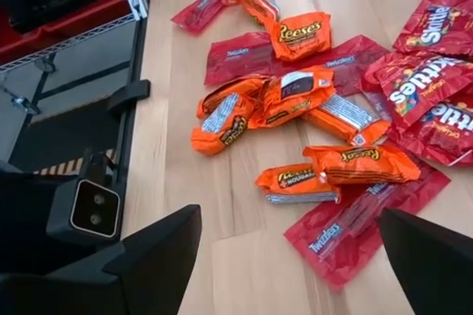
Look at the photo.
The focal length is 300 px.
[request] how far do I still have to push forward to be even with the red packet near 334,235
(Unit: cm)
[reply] Around 7.5 cm to go.
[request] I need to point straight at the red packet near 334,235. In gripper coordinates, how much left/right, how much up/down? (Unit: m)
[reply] Shift 0.037 m right and 0.060 m down.
